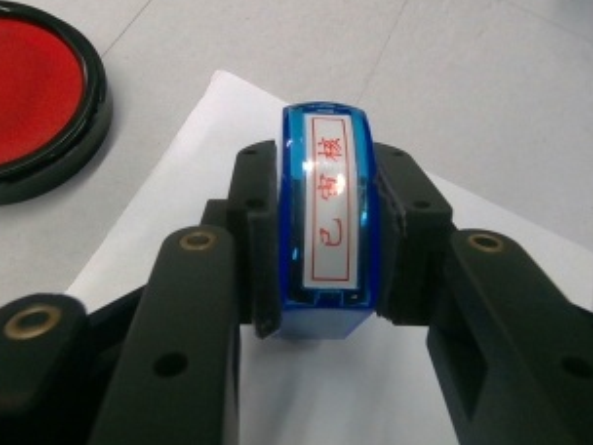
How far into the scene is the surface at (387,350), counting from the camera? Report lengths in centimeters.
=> 13 centimeters.
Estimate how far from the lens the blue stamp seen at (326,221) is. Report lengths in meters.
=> 0.09 meters.
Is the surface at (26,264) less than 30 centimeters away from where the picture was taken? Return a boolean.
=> True
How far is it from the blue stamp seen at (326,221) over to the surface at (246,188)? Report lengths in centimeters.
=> 2 centimeters.
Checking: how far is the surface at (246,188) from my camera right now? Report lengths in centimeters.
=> 9 centimeters.
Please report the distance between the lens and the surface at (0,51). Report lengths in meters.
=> 0.13 meters.
